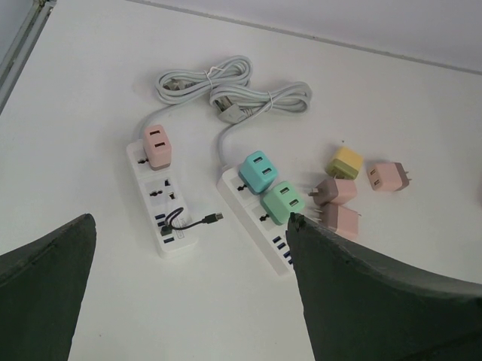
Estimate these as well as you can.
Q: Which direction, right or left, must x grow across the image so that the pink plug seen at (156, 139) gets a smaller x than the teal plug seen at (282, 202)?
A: Right.
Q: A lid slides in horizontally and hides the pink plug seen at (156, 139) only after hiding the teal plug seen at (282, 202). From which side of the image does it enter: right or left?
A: Right.
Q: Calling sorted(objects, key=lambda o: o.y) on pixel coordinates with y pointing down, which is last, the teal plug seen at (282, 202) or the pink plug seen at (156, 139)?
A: The teal plug.
